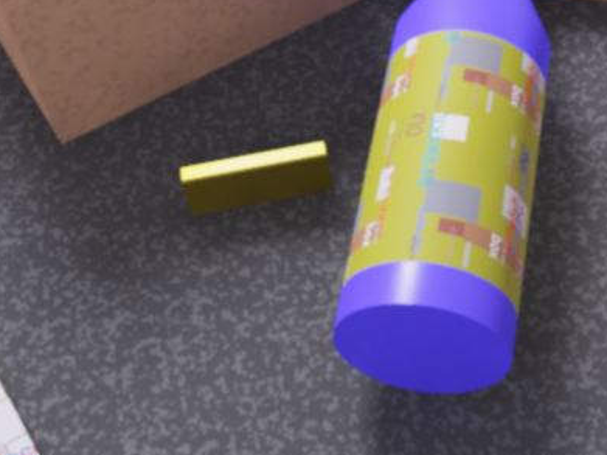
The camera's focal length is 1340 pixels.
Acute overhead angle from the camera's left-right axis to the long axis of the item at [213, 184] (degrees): 9
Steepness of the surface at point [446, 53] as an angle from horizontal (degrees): 10
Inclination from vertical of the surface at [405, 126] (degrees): 60
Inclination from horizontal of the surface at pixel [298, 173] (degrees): 90
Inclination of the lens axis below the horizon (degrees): 55
